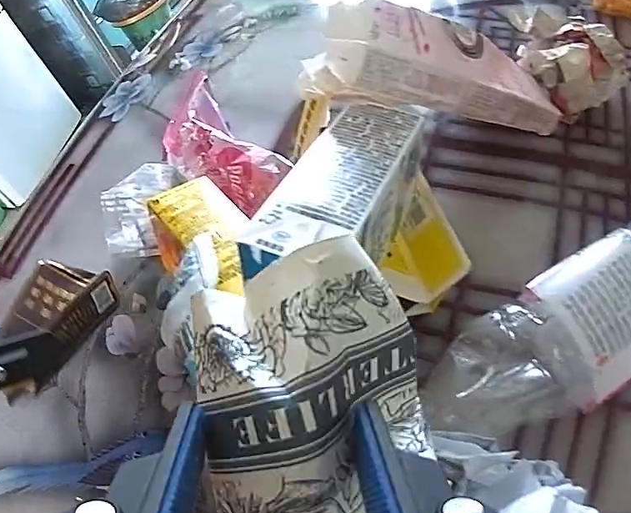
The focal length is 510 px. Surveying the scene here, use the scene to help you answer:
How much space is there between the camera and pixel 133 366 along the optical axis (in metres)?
0.291

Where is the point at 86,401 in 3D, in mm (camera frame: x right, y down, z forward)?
(-142, 89, 286)

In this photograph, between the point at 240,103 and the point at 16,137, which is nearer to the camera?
the point at 240,103

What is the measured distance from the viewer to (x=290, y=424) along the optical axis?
11.3 centimetres

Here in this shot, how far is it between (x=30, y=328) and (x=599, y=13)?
1.606 ft

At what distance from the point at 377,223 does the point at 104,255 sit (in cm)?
23.5

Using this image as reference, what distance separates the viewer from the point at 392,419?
12.8 cm

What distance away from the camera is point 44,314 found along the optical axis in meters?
0.220

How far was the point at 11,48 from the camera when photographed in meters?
1.518

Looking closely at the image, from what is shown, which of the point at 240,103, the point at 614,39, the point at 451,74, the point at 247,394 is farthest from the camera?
the point at 240,103

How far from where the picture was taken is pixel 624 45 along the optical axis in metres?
0.341

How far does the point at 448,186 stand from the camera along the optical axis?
307mm

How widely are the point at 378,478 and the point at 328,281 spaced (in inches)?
2.01

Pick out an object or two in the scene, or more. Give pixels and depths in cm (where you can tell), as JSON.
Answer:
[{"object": "squashed white paper cup", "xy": [297, 423], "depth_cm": 11.3}, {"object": "pink wrapper", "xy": [217, 148], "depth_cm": 31.8}, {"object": "crushed clear bottle", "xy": [576, 323]}, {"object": "pink carton", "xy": [438, 68], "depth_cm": 24.2}]

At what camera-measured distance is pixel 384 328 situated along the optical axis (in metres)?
0.128

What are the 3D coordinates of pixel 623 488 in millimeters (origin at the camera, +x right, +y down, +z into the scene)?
(144, 103, 187)

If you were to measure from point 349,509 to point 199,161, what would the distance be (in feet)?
0.891

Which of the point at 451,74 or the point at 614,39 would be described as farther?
the point at 614,39
